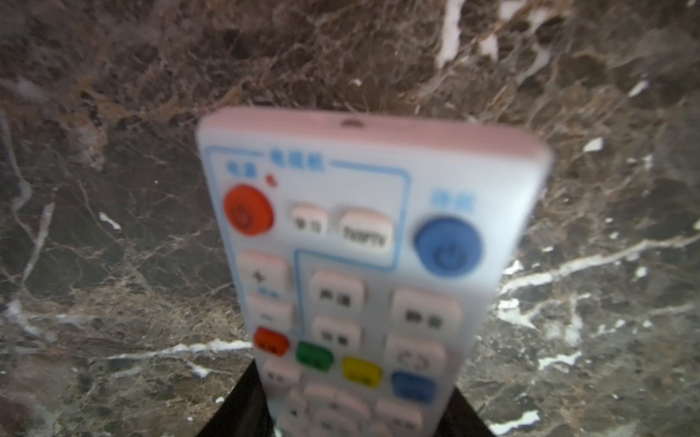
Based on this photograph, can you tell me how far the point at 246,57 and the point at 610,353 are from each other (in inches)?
7.80

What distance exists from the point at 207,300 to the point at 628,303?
188 mm

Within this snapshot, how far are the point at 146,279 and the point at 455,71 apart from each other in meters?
0.149

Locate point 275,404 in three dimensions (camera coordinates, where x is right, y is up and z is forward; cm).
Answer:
(-2.0, -5.3, 7.2)

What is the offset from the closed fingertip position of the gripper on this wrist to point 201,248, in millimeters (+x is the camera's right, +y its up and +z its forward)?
(-60, 36, 11)

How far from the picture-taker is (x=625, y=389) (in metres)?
0.122

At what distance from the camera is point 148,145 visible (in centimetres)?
9.3

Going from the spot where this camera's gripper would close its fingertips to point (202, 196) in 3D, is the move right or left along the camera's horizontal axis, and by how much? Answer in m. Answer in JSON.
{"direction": "left", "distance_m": 0.056}

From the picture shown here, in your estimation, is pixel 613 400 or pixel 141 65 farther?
pixel 613 400

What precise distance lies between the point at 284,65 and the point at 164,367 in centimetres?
14.7

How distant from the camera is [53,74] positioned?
0.087 metres

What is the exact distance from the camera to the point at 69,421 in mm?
139

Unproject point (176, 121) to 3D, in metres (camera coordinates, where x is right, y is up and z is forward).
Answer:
(-0.061, 0.031, 0.091)

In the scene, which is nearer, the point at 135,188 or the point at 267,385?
the point at 267,385

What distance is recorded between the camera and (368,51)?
0.083 meters

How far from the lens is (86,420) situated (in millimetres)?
139

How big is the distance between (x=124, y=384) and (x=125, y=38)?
6.09 inches

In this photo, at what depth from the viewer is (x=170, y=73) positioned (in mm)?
86

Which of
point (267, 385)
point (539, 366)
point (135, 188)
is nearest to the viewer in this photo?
point (267, 385)

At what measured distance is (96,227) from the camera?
0.341 ft

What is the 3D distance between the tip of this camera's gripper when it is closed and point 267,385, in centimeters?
3.3

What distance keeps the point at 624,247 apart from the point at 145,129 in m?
0.194

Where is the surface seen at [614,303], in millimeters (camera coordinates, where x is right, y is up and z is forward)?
(120, -38, 108)

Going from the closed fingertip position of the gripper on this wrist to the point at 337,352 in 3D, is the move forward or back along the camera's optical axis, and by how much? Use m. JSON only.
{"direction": "back", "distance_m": 0.037}

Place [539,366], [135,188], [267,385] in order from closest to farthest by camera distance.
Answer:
[267,385] < [135,188] < [539,366]

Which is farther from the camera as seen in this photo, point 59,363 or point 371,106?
point 59,363

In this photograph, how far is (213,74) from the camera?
0.281 feet
